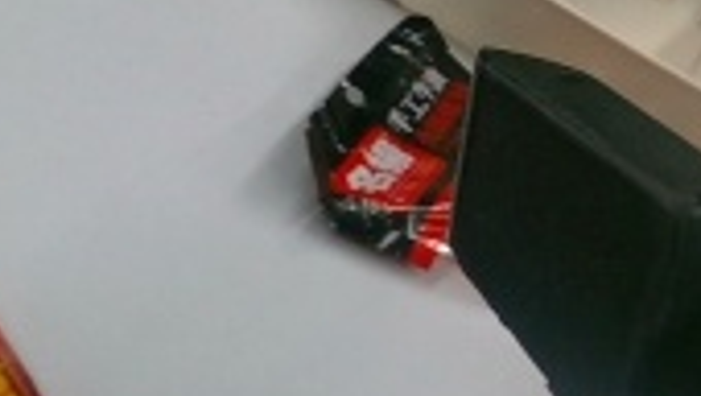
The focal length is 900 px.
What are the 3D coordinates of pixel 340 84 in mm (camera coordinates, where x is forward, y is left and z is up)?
(362, 5, 45)

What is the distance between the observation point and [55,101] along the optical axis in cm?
33.8

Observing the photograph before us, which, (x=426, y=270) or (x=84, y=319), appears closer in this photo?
(x=84, y=319)

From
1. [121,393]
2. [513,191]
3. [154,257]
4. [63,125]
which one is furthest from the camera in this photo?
[63,125]

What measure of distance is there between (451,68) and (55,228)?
7.39 inches

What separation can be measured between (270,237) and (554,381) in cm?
23.3

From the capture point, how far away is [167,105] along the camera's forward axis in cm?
35.4

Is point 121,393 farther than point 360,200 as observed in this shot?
No

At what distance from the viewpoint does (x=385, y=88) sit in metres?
0.375

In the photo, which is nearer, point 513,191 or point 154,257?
point 513,191

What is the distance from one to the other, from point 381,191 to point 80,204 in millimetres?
109

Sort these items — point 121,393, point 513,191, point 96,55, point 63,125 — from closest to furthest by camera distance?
point 513,191 → point 121,393 → point 63,125 → point 96,55

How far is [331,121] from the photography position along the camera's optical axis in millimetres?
349

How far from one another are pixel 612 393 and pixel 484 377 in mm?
227

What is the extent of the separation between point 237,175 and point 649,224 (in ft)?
0.872

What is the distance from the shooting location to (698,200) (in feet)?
0.273

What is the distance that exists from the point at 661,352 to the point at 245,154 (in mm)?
272

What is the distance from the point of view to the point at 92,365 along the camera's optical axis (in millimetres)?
272

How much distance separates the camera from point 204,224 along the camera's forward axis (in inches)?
12.61

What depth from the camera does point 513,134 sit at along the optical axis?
10.1 centimetres

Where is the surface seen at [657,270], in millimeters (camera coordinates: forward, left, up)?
(84, -25, -6)

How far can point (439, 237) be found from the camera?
330 millimetres

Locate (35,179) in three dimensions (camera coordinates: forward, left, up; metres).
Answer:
(0.311, 0.114, 0.006)
